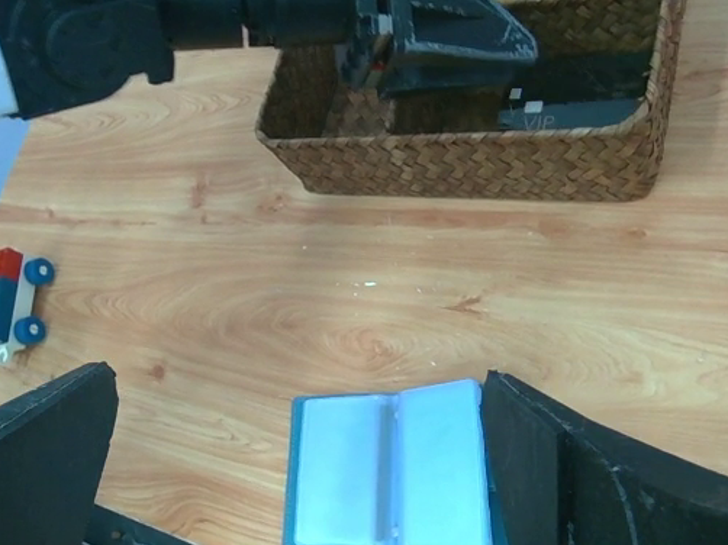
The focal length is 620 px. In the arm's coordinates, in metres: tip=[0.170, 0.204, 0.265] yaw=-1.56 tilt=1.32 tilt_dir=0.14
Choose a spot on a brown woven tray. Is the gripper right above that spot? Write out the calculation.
Brown woven tray: pixel (409, 147)
Going straight down, the gripper lands at: (519, 493)
Gap right in the picture ~ -0.027 m
Gap up in the picture ~ 0.205 m
Picture right, in the arm's axes = (cos(yaw), sin(yaw)) = (cos(-1.56), sin(-1.56)) = (0.011, -1.000)
Picture up, in the arm's axes = (-sin(yaw), cos(yaw)) = (1.000, 0.011)
Move = gap right * picture right + gap up * picture up = -0.027 * (0.011, -1.000) + 0.205 * (1.000, 0.011) = (0.205, 0.029) m
Target = tip + move = (0.170, 0.204) + (0.205, 0.029) = (0.375, 0.233) m
Length of the move = sqrt(0.205**2 + 0.029**2) = 0.207 m
Lined up (within 0.02 m)? 0.207 >= 0.02, so no
